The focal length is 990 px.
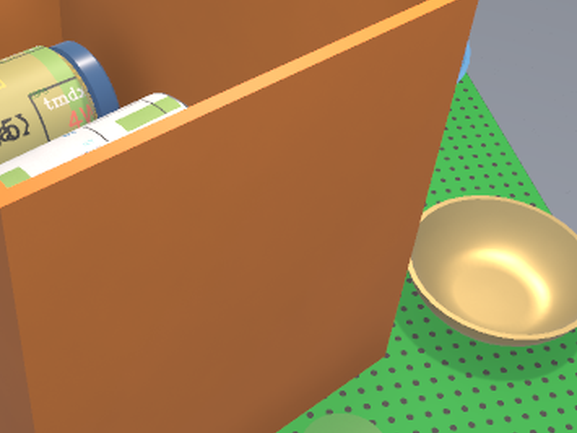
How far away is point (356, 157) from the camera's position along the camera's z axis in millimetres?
378

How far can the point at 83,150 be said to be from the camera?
436 millimetres

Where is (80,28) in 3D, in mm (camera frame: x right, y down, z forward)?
(-129, -116, 614)

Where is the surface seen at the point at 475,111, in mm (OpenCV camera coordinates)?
(129, -72, 684)

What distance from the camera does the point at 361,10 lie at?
41.5 cm

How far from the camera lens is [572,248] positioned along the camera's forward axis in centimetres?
55.6

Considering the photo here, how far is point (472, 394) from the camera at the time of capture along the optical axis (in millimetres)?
508

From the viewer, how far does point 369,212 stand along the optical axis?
1.352 feet

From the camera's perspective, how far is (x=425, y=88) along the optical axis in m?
0.38

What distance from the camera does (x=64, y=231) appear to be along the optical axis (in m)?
0.29

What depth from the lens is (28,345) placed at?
0.31 metres

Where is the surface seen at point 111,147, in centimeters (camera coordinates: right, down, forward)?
(-5.1, -2.0, 28.5)
